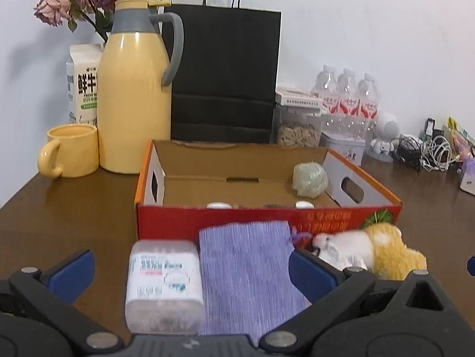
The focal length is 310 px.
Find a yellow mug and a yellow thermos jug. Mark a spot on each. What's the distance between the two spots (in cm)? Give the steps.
Yellow mug: pixel (70, 152), depth ≈ 50.6 cm
Yellow thermos jug: pixel (136, 70), depth ≈ 48.5 cm
Offset in the image plane ≈ 18.2 cm
Depth offset = 50.6 − 48.5 = 2.1 cm
Distance = √(offset in the image plane² + depth offset²) = √(18.2² + 2.1²) = 18.3 cm
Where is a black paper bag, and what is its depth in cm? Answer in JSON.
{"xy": [224, 83], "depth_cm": 63.6}
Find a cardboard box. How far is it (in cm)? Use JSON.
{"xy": [181, 177], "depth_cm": 53.5}
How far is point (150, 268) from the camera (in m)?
0.254
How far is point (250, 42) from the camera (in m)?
0.598
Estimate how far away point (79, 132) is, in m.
0.569
